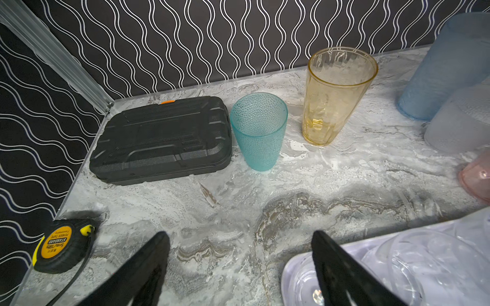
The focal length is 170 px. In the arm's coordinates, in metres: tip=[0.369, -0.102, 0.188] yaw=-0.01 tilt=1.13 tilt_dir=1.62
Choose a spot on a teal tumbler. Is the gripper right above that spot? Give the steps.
Teal tumbler: pixel (259, 112)
Going straight down, the gripper lands at: (256, 267)
Offset right in the picture: about 0.019 m
Offset up in the picture: about 0.183 m
Picture right, in the arm's axes = (cos(yaw), sin(yaw)) = (cos(-0.01), sin(-0.01)) = (1.000, -0.010)
Picture up, in the arm's axes = (-sin(yaw), cos(yaw)) = (0.010, 1.000)
Move = offset right * picture right + offset up * picture up = 0.019 * (1.000, -0.010) + 0.183 * (0.010, 1.000) = (0.021, 0.183) m
Target = tip + move = (0.369, -0.102) + (0.021, 0.183) = (0.390, 0.081) m
Length of the move = sqrt(0.021^2 + 0.183^2) = 0.184 m
Lined up (within 0.02 m)? 0.184 >= 0.02, so no
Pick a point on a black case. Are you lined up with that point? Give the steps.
Black case: pixel (159, 141)
Going straight down, the gripper lands at: (256, 267)
Offset right in the picture: about -0.156 m
Offset up in the picture: about 0.165 m
Picture right, in the arm's axes = (cos(yaw), sin(yaw)) = (cos(-0.01), sin(-0.01)) = (1.000, -0.010)
Picture up, in the arm's axes = (-sin(yaw), cos(yaw)) = (0.010, 1.000)
Move = offset right * picture right + offset up * picture up = -0.156 * (1.000, -0.010) + 0.165 * (0.010, 1.000) = (-0.154, 0.167) m
Target = tip + move = (0.369, -0.102) + (-0.154, 0.167) = (0.215, 0.065) m
Length of the move = sqrt((-0.154)^2 + 0.167^2) = 0.227 m
Lined up (within 0.02 m)? 0.227 >= 0.02, so no
